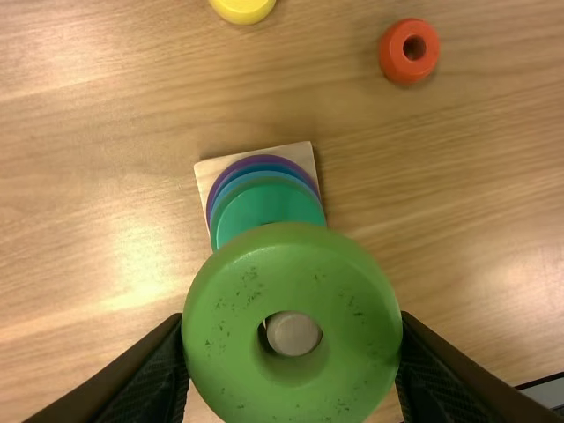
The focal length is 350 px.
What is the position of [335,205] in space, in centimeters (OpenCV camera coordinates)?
(4.0, -0.3, 27.3)

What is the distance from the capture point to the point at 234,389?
0.263 feet

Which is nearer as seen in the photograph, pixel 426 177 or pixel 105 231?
pixel 105 231

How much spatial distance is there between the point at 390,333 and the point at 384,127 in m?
0.22

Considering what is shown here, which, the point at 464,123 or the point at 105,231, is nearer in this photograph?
the point at 105,231

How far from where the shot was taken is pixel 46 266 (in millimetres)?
254

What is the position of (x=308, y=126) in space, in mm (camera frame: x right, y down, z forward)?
(18, -63, 261)

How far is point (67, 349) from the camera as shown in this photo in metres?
0.27

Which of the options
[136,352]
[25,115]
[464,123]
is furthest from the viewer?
[464,123]

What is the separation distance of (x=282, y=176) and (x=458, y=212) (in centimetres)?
17.6

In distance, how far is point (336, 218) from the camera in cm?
27.5

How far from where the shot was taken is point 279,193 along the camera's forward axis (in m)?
0.18

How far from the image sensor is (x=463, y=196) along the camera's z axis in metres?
0.29

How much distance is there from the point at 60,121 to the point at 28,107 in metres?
0.02

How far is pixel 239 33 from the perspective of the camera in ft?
0.80

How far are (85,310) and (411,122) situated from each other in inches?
11.50

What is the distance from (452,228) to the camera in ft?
0.95

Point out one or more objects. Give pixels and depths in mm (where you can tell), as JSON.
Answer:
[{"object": "light brown table", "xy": [107, 176], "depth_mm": 249}, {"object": "peg", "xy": [295, 335], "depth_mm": 83}, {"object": "light green ring", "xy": [291, 274]}, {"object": "teal-green ring", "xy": [265, 205]}]
